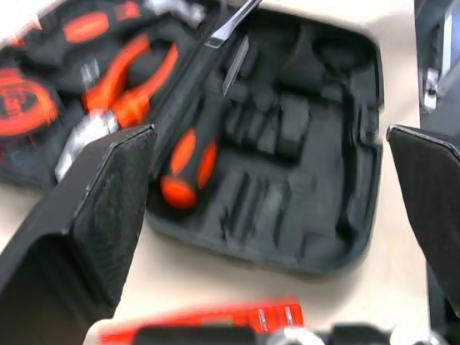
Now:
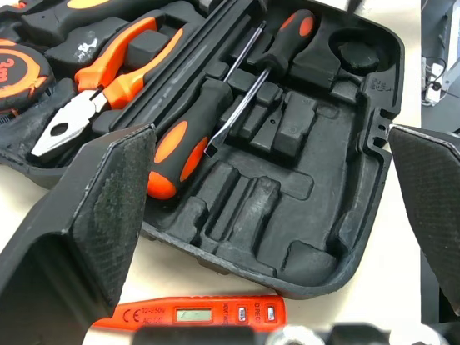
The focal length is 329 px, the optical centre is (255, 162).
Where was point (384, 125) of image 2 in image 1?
[373, 121]
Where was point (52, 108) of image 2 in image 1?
[69, 136]
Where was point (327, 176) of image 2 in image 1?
[328, 171]
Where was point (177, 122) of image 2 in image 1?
[187, 135]
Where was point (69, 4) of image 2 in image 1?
[67, 38]
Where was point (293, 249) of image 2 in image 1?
[308, 240]
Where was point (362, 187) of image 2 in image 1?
[361, 177]
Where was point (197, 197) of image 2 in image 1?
[218, 202]
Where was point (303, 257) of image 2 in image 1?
[318, 245]
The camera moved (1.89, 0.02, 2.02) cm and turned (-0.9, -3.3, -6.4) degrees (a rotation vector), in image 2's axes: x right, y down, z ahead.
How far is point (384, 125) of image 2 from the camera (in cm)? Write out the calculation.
In image 1: (373, 121)
Lens distortion: small
Corrected for the turn = (373, 121) rotated by (0.9, 3.3, 6.4) degrees = (399, 130)
Shift in x = 399 - 384 = 15 px
Pixels from centre = 399 - 255 = 144 px
Depth = (focal length * move right - pixels from centre * move ahead) / shift = (329 * 1.89 - 144 * 2.02) / 15 = (621.81 - 290.88) / 15 = 330.93 / 15 = 22.1 cm
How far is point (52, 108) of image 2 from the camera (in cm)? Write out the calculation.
In image 1: (69, 136)
Lens distortion: small
Corrected for the turn = (69, 136) rotated by (0.9, 3.3, 6.4) degrees = (97, 113)
Shift in x = 97 - 52 = 45 px
Pixels from centre = 97 - 255 = -158 px
Depth = (focal length * move right - pixels from centre * move ahead) / shift = (329 * 1.89 - (-158) * 2.02) / 45 = (621.81 - (-319.16)) / 45 = 940.97 / 45 = 20.9 cm
